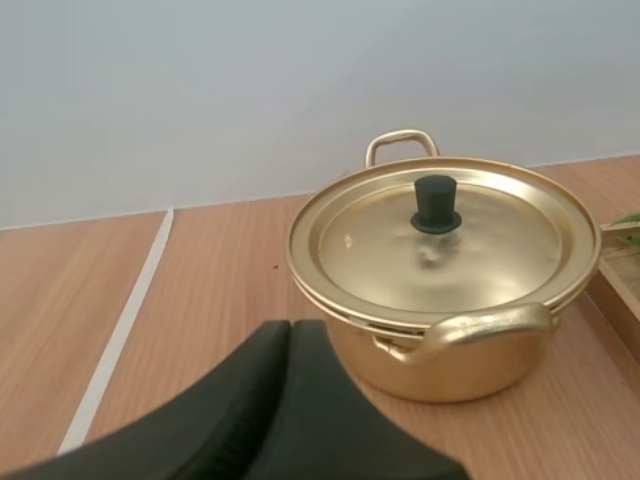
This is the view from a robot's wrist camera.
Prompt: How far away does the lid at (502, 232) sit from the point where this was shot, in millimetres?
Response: 271 millimeters

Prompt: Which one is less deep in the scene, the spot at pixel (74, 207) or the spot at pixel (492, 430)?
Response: the spot at pixel (492, 430)

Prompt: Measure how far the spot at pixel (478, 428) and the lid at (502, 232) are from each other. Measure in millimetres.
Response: 103 millimeters

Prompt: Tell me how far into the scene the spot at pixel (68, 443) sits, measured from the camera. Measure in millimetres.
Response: 284 millimeters

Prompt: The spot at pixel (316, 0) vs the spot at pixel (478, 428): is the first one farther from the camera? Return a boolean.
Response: true

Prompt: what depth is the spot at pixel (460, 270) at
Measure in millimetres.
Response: 251 millimeters

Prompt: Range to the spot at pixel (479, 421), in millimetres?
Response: 259 millimeters

